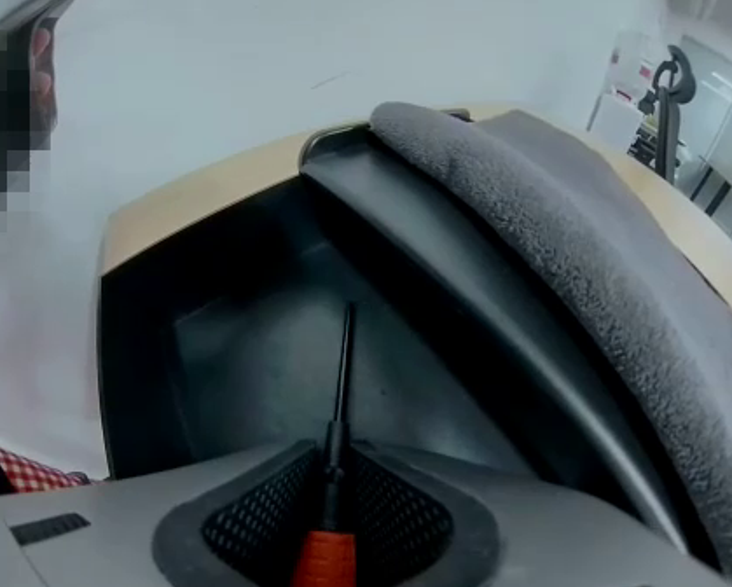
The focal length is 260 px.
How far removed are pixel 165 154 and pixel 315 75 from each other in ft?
0.814

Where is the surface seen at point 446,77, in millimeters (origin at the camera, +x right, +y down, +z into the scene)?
(185, -476, 490)

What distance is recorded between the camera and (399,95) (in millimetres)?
452

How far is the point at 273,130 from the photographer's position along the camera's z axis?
1.156ft

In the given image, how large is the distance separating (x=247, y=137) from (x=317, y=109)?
124mm

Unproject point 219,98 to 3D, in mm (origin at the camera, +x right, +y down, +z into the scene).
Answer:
(-187, -262, 276)

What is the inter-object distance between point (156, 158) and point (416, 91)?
48.8 cm

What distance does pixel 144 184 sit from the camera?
0.271 metres

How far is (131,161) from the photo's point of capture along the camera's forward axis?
0.803 feet

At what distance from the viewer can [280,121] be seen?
35.1cm

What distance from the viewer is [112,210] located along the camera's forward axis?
0.257 meters

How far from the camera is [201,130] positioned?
0.286m

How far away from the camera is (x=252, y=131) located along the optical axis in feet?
1.096

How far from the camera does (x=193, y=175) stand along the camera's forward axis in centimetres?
30.1

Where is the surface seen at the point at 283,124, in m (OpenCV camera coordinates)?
(-0.121, -0.261, 0.357)
